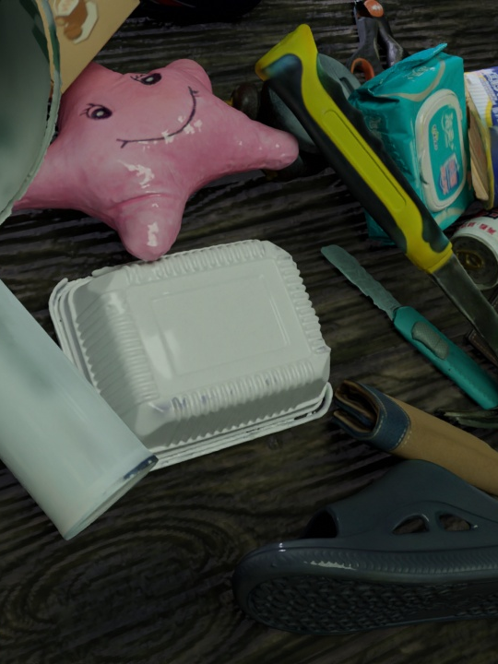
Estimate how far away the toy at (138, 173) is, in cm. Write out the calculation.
Edges: (82, 71), (290, 164)
Actual span ≈ 15.1 cm
Span in the image = √((290 - 82)² + (164 - 71)²) = 228 px
Focal length ≈ 850 px
Depth = focal length · actual span / span in the image = 850 · 15.1 / 228 = 56.3 cm
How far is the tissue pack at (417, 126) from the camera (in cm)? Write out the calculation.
Edges: (369, 79), (464, 212)
Actual span ≈ 12.0 cm
Span in the image = √((464 - 369)² + (212 - 79)²) = 163 px
Depth = focal length · actual span / span in the image = 850 · 12.0 / 163 = 62.6 cm
